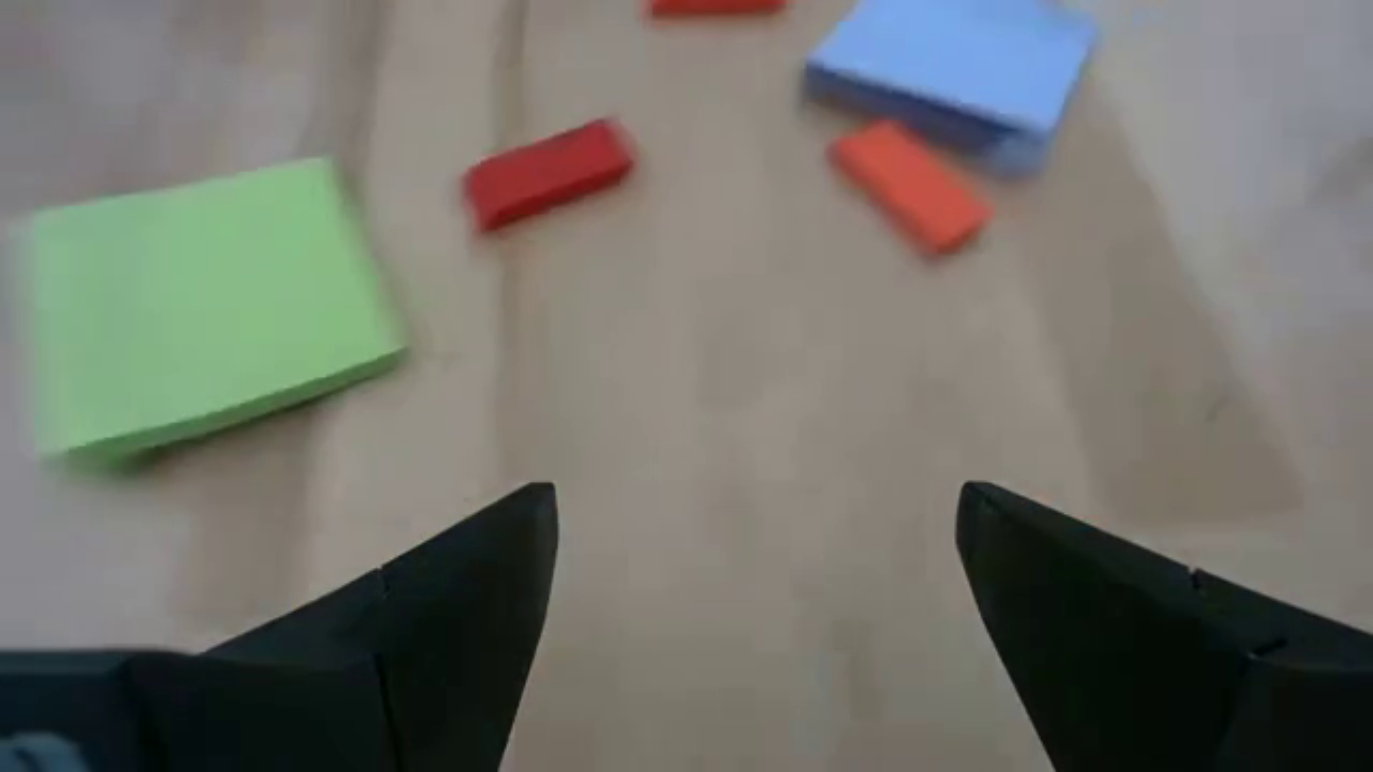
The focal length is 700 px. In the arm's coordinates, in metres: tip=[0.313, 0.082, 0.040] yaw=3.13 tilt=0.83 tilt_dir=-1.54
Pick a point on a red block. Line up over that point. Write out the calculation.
Red block: at (552, 172)
Spot straight below the gripper: (745, 579)
Error right in the image: about -0.052 m
Error up in the image: about 0.114 m
Image right, in the arm's axes = (cos(yaw), sin(yaw)) = (cos(3.13), sin(3.13)) = (-1.000, 0.012)
Image up, in the arm's axes = (-sin(yaw), cos(yaw)) = (-0.012, -1.000)
Move = error right * image right + error up * image up = -0.052 * (-1.000, 0.012) + 0.114 * (-0.012, -1.000) = (0.051, -0.115) m
Target = tip + move = (0.313, 0.082) + (0.051, -0.115) = (0.364, -0.033) m
Distance to move = sqrt(0.051^2 + (-0.115)^2) = 0.126 m
Lined up already (within 0.02 m)? 0.126 >= 0.02, so no
